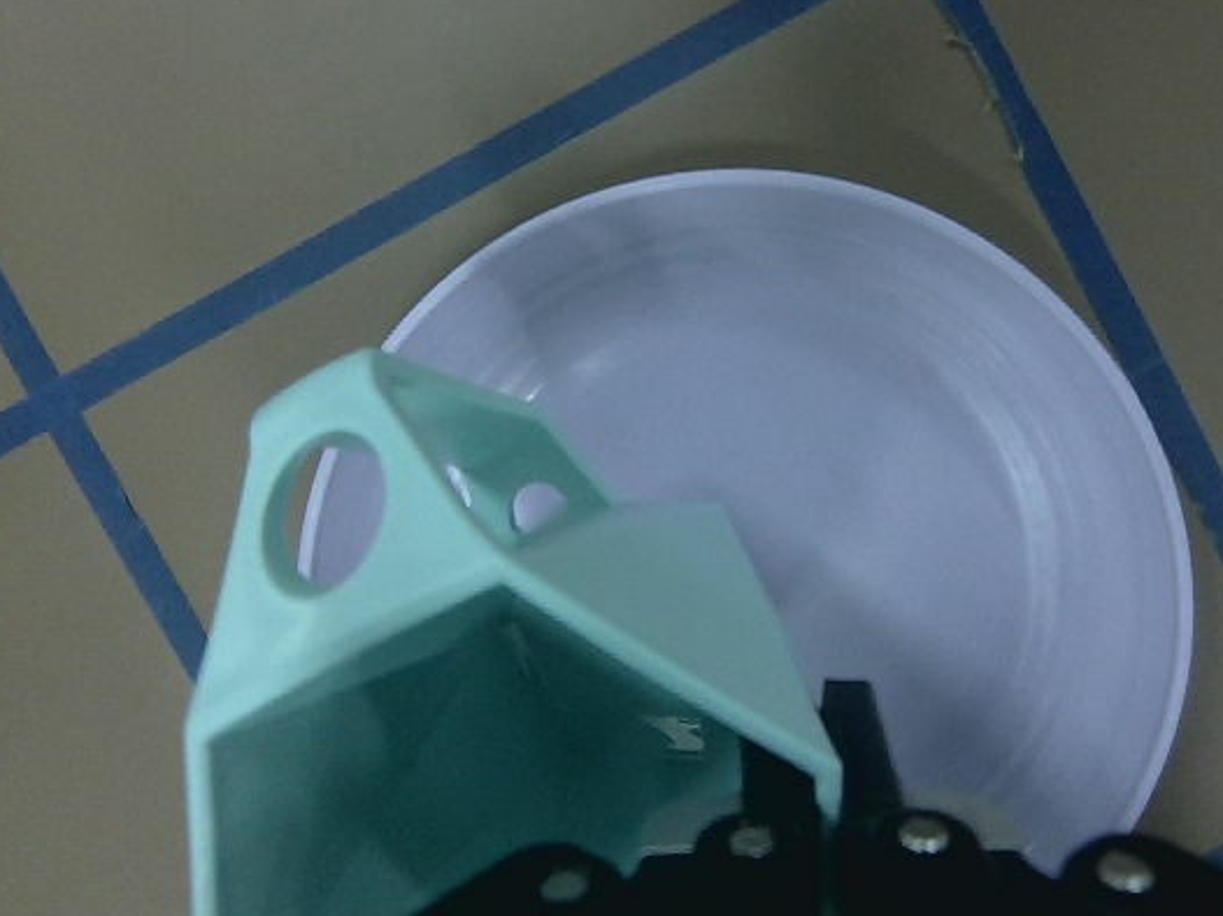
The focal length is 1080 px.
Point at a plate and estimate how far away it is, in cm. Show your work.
Location: (791, 347)
Endpoints: (579, 198), (1177, 715)
Size in pixels = √((1177 - 579)² + (715 - 198)²) = 791 px
Physical size ≈ 17.5 cm
Distance from the camera = focal length · physical size / size in pixels = 1080 · 17.5 / 791 = 23.9 cm
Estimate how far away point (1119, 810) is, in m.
0.246
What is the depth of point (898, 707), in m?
0.265
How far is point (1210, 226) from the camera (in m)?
0.255
